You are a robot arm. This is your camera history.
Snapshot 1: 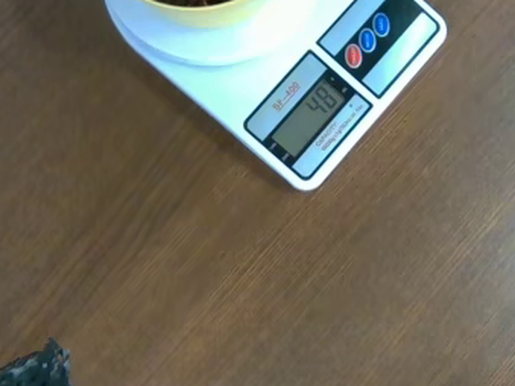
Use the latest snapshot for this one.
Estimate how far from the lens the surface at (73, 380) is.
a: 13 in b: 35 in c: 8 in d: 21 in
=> a
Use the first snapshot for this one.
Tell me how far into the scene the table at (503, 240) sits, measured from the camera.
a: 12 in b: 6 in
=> a
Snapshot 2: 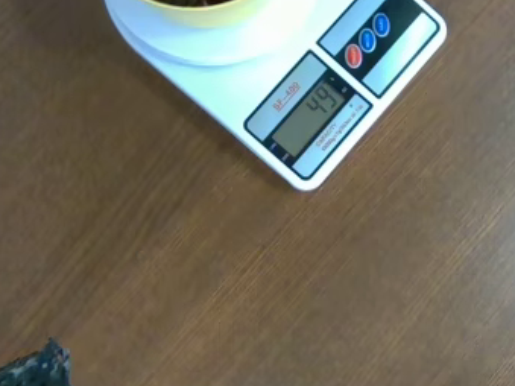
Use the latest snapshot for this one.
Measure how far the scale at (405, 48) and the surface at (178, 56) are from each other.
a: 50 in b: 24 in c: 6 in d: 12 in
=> c
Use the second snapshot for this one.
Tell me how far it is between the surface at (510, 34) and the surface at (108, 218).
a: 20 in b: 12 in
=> b
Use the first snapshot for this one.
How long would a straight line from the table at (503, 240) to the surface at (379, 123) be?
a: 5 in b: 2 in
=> a
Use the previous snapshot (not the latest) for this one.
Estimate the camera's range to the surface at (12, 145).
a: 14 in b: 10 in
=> a
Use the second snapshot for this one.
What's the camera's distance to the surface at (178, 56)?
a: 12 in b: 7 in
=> a
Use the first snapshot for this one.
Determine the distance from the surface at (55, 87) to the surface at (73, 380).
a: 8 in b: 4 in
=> a
